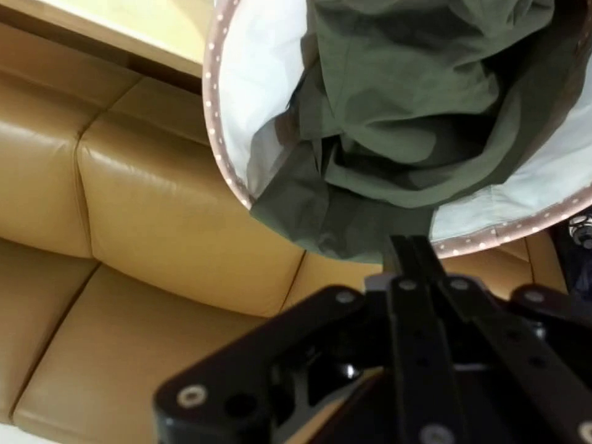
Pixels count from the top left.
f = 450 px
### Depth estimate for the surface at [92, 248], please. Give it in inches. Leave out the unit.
52.9

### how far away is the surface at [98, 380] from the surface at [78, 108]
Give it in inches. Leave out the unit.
28.5

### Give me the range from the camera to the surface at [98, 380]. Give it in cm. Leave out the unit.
128.2

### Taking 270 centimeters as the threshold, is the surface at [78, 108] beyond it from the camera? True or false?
False.

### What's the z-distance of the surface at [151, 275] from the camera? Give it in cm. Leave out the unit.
135.1

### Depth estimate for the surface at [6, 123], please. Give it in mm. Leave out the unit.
1070

